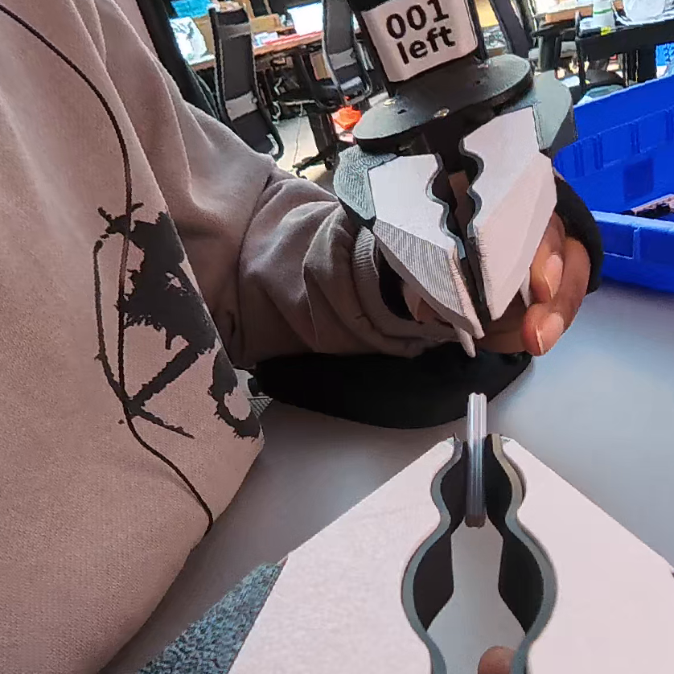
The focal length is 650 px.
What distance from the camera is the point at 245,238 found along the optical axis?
46.1cm

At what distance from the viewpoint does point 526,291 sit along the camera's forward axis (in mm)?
216

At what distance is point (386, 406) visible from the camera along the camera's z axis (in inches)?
14.89

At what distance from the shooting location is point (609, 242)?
46.0 centimetres

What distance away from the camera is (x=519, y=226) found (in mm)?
192

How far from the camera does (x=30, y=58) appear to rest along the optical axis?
0.35m

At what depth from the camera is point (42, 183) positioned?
0.32 meters

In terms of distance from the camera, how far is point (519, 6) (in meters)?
3.37
